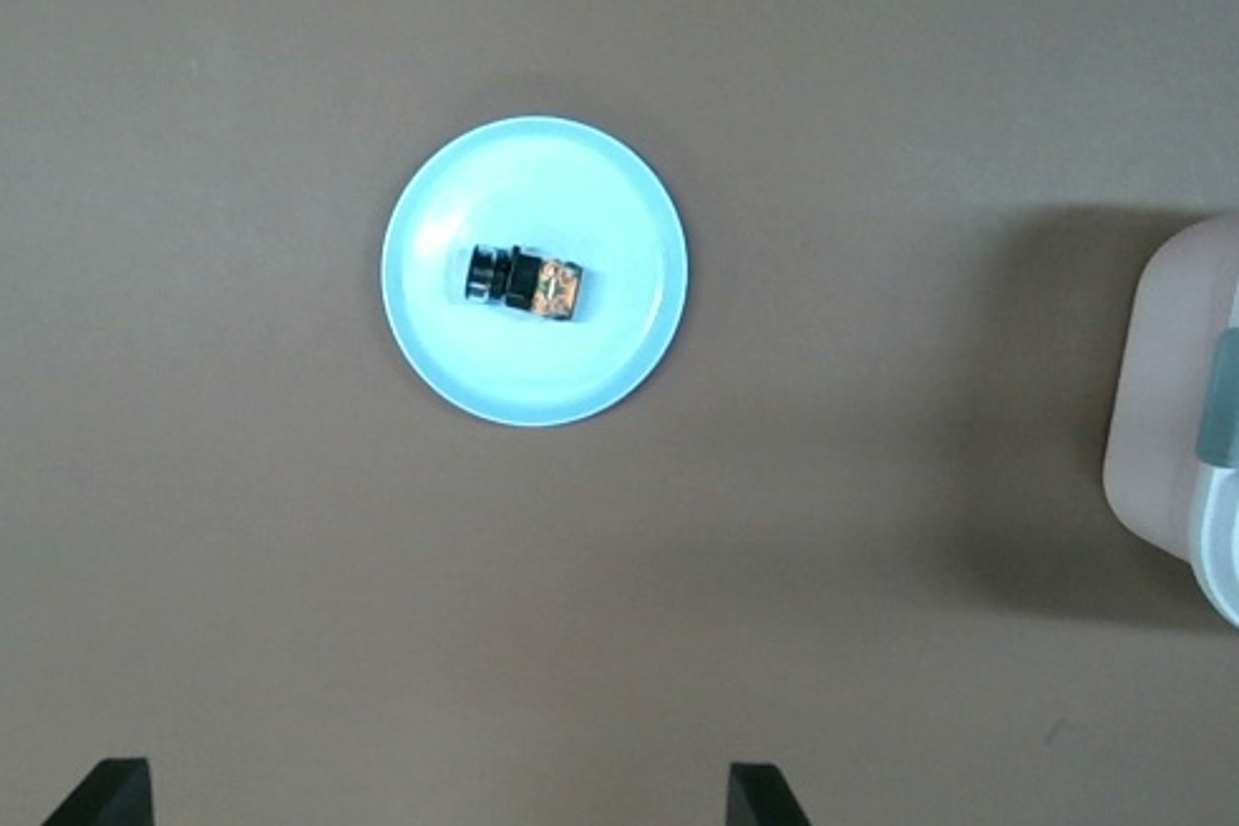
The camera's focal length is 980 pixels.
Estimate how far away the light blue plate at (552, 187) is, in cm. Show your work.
Real span: about 18.5 cm
Edge pixels: (533, 117), (533, 424)
Span in pixels = 424 - 117 = 307 px
Depth = focal length * real span / span in pixels = 980 * 18.5 / 307 = 59.1 cm
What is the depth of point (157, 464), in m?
0.64
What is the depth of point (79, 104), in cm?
61.0
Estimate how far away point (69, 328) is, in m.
0.63
